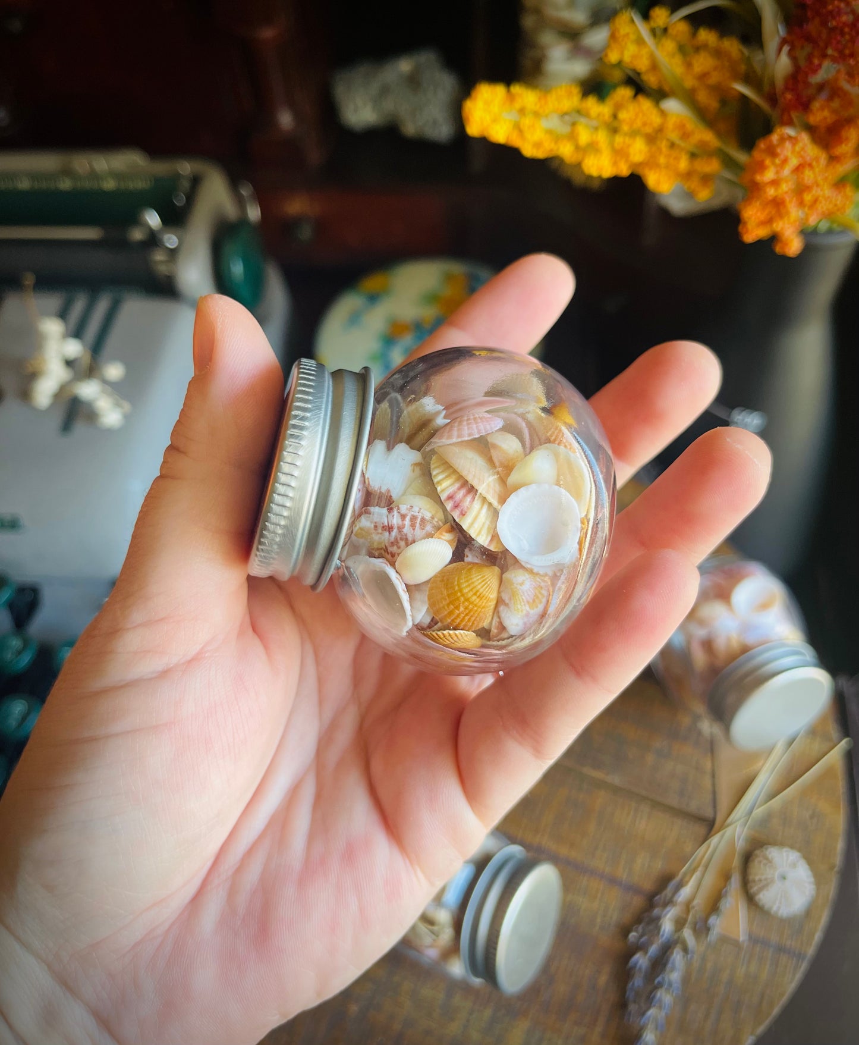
> nearer the camera? the dried white flower sprig at (66,375) or the silver metal lid at (312,474)
the silver metal lid
> Roughly how long would you say the striped cockle shell at (465,504) is?
2.4 cm
> How wide do my fingers need to spread to hold the round glass jar at (441,505)?
6.6 cm
